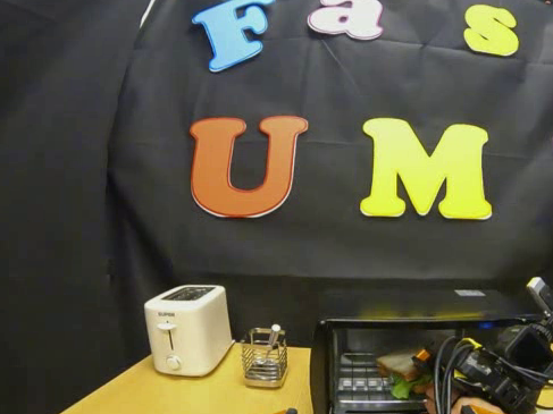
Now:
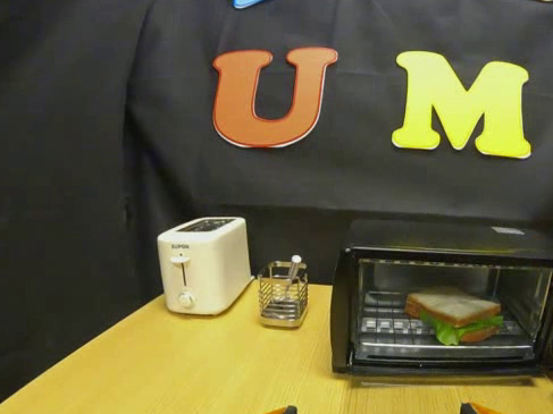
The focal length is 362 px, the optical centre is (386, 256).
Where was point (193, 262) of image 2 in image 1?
[179, 329]
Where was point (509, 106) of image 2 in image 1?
[470, 168]
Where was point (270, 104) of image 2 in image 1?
[245, 174]
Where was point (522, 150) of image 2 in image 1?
[484, 211]
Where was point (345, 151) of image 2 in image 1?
[317, 220]
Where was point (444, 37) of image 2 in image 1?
[408, 102]
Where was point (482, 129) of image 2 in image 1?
[444, 194]
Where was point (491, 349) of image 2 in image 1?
hidden
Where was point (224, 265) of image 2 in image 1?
[207, 332]
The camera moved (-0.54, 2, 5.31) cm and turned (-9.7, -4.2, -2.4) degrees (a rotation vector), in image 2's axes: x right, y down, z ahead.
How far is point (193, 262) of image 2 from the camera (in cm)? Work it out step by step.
Same point in image 1: (179, 329)
Lens distortion: too large to triangulate
Depth by eye ≈ 53.7 cm
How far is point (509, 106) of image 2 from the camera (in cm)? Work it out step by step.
Same point in image 1: (470, 168)
Lens distortion: too large to triangulate
Depth by eye ≈ 81.3 cm
